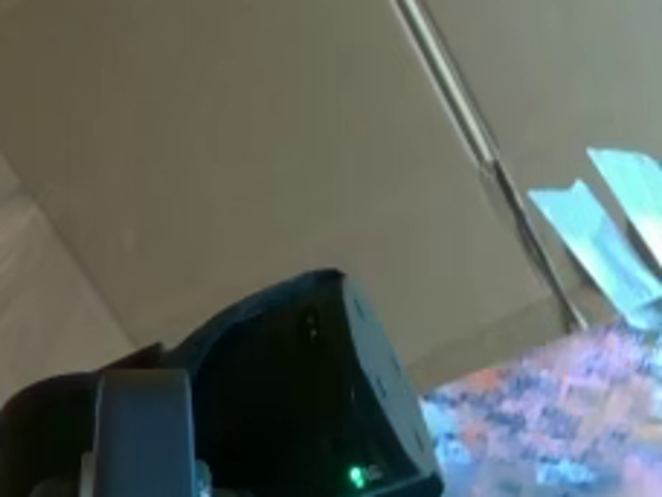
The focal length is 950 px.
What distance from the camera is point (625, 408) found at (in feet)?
3.721

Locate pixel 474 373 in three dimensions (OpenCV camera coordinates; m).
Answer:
(0.150, 0.135, 1.090)

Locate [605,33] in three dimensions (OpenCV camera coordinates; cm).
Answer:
(25.2, -20.4, 94.0)

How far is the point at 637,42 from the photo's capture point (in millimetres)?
946

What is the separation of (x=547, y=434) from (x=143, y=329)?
0.474 meters

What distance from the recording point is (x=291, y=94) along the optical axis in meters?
0.945

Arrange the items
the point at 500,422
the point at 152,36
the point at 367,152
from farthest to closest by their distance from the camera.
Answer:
the point at 500,422, the point at 367,152, the point at 152,36

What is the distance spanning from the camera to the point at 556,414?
3.725 feet

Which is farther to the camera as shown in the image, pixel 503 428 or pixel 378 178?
pixel 503 428

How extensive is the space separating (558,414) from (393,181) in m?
0.347

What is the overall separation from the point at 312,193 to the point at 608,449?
463 mm

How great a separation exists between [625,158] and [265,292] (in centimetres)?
79.6

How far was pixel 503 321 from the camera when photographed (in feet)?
3.495

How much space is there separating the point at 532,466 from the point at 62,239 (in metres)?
0.602

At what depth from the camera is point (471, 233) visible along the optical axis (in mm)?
1020

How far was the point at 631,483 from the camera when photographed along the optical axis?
1177 millimetres

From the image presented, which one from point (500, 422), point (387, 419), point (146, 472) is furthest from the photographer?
point (500, 422)

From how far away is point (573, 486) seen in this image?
117.8 cm

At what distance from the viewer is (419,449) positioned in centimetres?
26.3

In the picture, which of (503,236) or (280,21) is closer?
(280,21)

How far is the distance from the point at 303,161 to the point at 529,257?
257 mm

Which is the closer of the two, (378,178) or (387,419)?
(387,419)

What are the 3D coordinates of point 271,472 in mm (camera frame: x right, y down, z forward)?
(-16, 58, 251)
